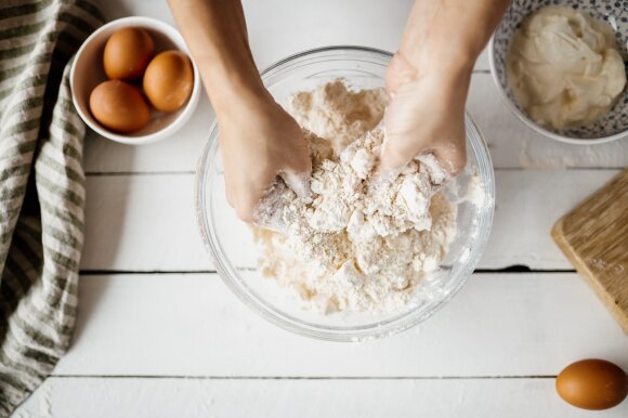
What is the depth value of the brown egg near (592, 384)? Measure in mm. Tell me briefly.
It's roughly 700 mm from the lens.
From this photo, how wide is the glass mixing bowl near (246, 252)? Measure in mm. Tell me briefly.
238 mm wide.
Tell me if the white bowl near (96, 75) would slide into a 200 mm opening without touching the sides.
yes
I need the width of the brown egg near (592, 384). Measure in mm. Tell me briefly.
It measures about 39 mm.
